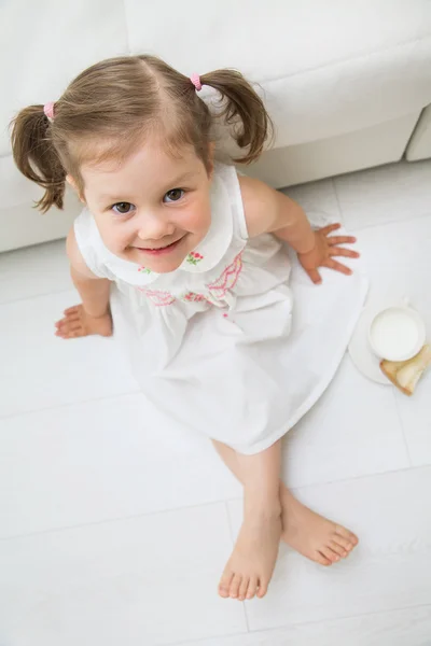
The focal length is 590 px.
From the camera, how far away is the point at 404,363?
3.50 ft

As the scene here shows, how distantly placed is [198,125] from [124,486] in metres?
0.74

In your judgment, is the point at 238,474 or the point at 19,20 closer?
the point at 19,20

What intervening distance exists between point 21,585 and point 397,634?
710mm

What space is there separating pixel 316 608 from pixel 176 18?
39.2 inches

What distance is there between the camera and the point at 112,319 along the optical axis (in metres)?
1.19

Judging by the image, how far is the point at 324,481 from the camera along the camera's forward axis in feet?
3.64

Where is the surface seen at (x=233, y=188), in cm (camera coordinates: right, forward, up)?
(3, 87, 20)

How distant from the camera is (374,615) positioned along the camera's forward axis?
105 centimetres

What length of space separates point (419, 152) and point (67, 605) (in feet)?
3.59

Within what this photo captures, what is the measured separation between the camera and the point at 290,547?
1.08 meters

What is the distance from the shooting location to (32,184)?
91 centimetres

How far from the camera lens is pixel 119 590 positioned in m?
1.12

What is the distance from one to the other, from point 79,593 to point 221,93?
3.07ft

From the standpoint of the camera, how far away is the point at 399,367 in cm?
107

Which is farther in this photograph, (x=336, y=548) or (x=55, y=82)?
(x=336, y=548)

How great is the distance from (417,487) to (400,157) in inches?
24.9

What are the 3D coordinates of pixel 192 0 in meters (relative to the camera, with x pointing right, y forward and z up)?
(-0.03, 0.81, 0.45)

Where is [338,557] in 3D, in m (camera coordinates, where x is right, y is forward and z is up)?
(0.22, 1.03, -0.41)

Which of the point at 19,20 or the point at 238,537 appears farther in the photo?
the point at 238,537

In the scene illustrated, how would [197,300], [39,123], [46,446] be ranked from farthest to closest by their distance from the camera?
1. [46,446]
2. [197,300]
3. [39,123]

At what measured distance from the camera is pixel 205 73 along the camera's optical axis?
0.79m

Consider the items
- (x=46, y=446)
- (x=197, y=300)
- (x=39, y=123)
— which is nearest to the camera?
(x=39, y=123)
